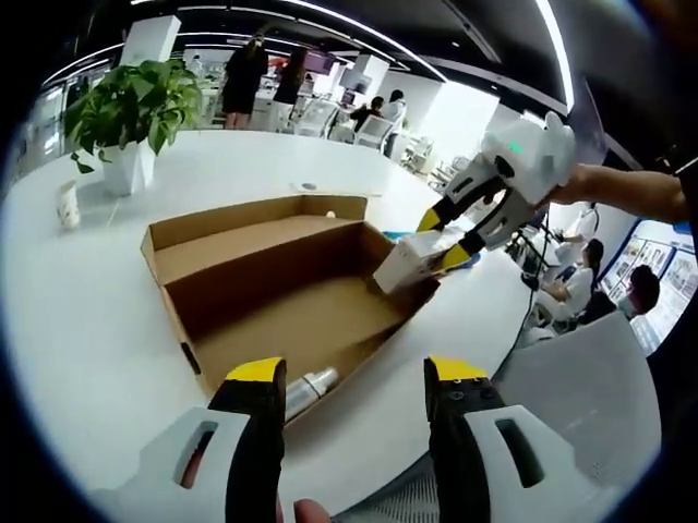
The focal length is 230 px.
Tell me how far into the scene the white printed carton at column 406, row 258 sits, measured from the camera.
The depth is 20 cm.
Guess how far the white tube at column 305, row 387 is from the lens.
Maybe 19 cm.
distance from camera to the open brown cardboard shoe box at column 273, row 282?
Maybe 28 cm.
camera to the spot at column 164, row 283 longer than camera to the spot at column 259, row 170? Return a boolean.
False
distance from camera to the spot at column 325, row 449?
Its depth is about 17 cm.
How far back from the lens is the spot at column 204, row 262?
It's about 20 cm away.
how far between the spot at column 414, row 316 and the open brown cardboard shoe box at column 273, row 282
Approximately 23 cm.
